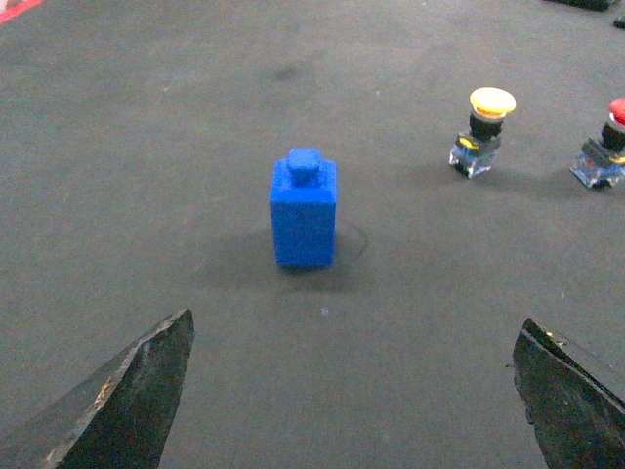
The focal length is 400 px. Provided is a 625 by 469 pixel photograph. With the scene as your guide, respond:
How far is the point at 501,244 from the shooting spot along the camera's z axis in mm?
341

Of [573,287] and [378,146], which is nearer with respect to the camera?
[573,287]

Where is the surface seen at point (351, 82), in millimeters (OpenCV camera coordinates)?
(43, -230, 559)

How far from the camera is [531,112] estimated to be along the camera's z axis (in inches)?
19.94

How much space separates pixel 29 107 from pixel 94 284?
0.334 metres

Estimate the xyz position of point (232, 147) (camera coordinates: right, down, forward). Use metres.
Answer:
(-0.098, -0.108, 0.440)

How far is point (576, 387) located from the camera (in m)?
0.078

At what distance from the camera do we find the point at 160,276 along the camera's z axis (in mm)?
313

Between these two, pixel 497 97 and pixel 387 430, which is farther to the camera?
pixel 497 97

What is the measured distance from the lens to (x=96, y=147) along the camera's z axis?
43.6cm

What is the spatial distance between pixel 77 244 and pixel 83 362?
0.117m

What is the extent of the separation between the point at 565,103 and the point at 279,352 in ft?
1.698

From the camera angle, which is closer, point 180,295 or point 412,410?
point 412,410

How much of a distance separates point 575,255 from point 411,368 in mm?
187

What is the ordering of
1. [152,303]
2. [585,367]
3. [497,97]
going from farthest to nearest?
[497,97]
[152,303]
[585,367]

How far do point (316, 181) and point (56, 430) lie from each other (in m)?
0.228

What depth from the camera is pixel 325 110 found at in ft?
1.637

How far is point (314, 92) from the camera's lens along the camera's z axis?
0.536 metres

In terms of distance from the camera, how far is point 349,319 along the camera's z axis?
288 millimetres

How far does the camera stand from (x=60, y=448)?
0.059 metres

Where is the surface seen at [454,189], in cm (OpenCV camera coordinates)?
(13.3, -5.5, 39.2)

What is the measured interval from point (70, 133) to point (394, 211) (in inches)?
14.96

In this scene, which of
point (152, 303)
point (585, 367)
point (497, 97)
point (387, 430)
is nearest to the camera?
point (585, 367)
